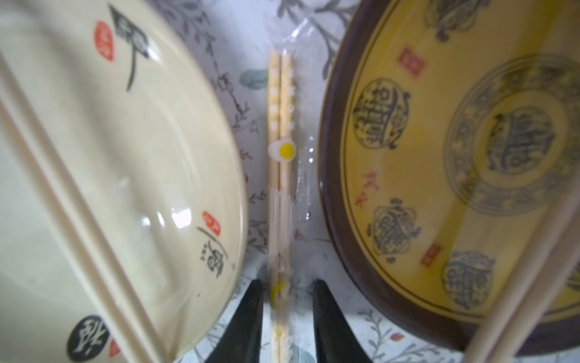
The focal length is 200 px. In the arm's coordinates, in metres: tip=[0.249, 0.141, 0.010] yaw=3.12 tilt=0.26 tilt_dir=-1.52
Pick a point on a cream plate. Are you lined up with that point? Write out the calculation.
Cream plate: pixel (115, 87)
Spot straight below the gripper: (289, 292)
Offset right in the picture: about -0.063 m
Offset up in the picture: about 0.083 m
Picture right, in the arm's axes = (cos(yaw), sin(yaw)) = (cos(3.12), sin(3.12)) = (-1.000, 0.022)
Picture up, in the arm's axes = (-sin(yaw), cos(yaw)) = (-0.022, -1.000)
Move = offset right * picture right + offset up * picture up = -0.063 * (-1.000, 0.022) + 0.083 * (-0.022, -1.000) = (0.061, -0.084) m
New position = tip + move = (0.249, 0.141) + (0.061, -0.084) = (0.310, 0.057) m
Length of the move = sqrt(0.061^2 + (-0.084)^2) = 0.104 m
Lined up (within 0.02 m)? 0.104 >= 0.02, so no
